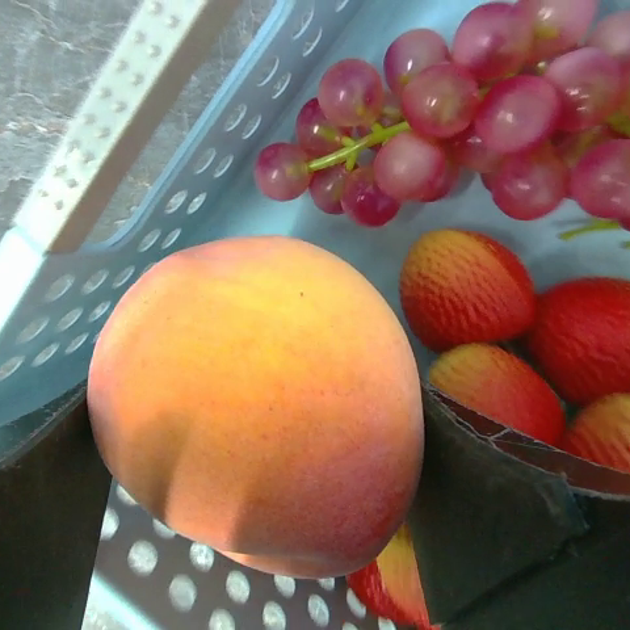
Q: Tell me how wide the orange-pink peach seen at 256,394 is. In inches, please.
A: about 2.8 inches
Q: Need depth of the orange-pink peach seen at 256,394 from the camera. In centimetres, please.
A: about 9.2 centimetres
